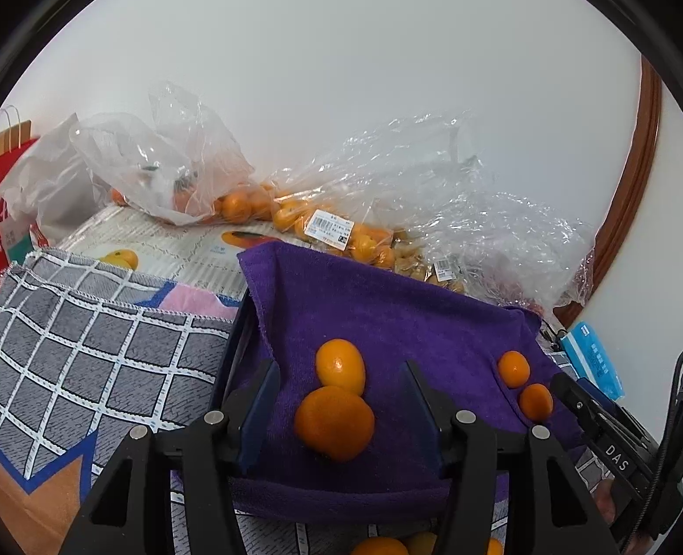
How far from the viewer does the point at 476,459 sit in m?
0.051

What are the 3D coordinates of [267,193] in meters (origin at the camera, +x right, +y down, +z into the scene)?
(-0.101, -0.116, 0.346)

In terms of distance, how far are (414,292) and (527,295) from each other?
0.725ft

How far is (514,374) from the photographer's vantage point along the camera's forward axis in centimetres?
21.7

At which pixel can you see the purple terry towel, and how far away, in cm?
(388, 308), 26.5 cm

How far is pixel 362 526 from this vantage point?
0.324ft

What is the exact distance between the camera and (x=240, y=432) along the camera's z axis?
0.199 feet

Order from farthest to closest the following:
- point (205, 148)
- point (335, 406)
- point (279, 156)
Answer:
point (279, 156) → point (205, 148) → point (335, 406)

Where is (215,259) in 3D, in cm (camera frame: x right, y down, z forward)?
(-12.5, -1.9, 24.7)

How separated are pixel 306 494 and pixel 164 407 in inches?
3.68

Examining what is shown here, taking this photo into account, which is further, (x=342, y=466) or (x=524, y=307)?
(x=524, y=307)

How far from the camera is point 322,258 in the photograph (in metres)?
0.248

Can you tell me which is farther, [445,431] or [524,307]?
[524,307]

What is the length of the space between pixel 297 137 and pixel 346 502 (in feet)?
1.342

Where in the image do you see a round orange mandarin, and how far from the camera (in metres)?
(334,424), 0.117 metres

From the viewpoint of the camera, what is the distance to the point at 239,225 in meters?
0.317

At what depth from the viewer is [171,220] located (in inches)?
9.86

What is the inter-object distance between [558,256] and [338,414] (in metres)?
0.323

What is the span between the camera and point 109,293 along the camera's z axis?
0.160 meters
